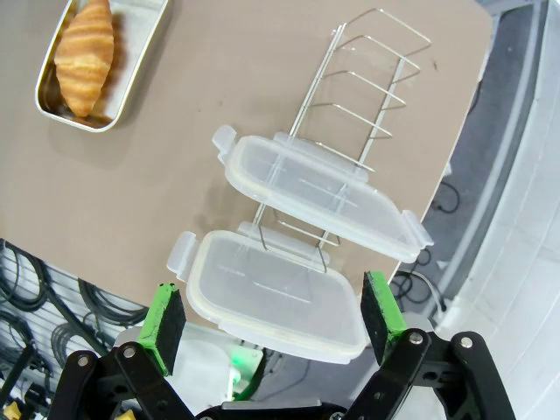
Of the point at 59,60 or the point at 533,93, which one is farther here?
the point at 533,93

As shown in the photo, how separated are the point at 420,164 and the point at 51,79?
49.5 cm

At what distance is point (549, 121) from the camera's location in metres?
1.105

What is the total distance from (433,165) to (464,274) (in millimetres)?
1433

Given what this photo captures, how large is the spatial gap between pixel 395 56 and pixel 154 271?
1.386 ft

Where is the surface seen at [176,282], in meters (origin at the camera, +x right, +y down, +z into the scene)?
(-0.142, 0.089, 0.399)

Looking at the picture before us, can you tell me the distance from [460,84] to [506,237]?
1273mm

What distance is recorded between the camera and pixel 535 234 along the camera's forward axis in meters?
1.108

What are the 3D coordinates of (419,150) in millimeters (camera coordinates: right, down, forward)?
(183, -88, 395)

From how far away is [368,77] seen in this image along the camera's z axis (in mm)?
365

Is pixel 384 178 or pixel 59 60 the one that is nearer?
pixel 59 60

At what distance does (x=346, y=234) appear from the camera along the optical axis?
0.253 m

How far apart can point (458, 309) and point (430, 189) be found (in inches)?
55.29

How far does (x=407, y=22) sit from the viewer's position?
1.154 feet

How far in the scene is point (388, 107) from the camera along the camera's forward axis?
377mm

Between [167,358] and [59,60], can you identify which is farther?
[59,60]

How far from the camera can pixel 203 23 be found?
12.90 inches

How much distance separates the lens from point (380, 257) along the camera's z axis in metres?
0.426

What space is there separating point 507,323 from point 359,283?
1.203 meters

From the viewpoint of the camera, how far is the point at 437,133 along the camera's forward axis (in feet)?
1.290

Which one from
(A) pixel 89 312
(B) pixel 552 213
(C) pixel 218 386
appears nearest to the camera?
(A) pixel 89 312

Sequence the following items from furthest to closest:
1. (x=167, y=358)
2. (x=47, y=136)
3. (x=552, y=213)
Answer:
(x=552, y=213) > (x=47, y=136) > (x=167, y=358)

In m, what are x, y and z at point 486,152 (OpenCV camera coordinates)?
(1.055, -0.326, 1.402)
